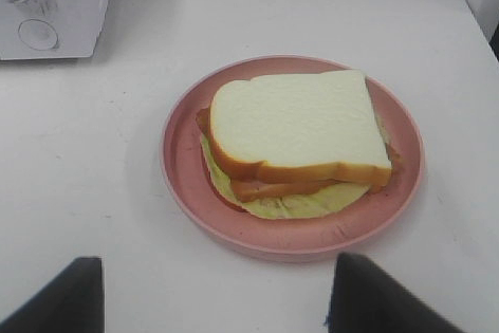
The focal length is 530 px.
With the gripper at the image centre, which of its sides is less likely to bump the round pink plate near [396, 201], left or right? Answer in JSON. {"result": "left"}
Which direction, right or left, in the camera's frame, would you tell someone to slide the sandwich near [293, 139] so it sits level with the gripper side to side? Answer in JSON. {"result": "left"}
